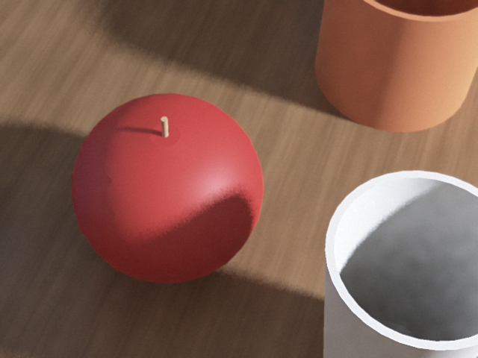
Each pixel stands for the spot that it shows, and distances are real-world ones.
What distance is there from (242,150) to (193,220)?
0.126ft

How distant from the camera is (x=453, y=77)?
43.2 centimetres

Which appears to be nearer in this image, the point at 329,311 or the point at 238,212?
the point at 329,311

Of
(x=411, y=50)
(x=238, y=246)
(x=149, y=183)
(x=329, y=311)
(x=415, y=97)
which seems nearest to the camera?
(x=329, y=311)

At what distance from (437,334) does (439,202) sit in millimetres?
73

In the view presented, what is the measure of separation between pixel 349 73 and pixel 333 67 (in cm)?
1.3

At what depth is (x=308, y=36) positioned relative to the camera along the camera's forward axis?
495 mm

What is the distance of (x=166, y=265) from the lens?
0.362 metres

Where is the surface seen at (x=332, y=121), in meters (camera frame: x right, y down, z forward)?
(0.048, -0.029, 0.461)

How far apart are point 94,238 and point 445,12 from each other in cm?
23.4

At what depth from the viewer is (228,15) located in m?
0.502

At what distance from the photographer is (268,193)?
43.5 cm

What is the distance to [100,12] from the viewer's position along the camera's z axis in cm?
50.0

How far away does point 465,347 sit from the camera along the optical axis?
286 millimetres

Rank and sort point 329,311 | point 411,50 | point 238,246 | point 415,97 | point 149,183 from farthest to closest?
1. point 415,97
2. point 411,50
3. point 238,246
4. point 149,183
5. point 329,311

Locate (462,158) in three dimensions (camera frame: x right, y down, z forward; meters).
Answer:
(0.112, -0.010, 0.451)

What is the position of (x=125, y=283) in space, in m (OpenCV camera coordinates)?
(-0.051, 0.047, 0.405)

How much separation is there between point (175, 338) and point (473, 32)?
192 mm

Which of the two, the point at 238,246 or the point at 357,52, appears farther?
the point at 357,52

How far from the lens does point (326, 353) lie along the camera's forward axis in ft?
1.177

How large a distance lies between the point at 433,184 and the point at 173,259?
0.107 metres

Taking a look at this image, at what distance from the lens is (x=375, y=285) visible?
37.3 centimetres

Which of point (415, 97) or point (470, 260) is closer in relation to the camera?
point (470, 260)
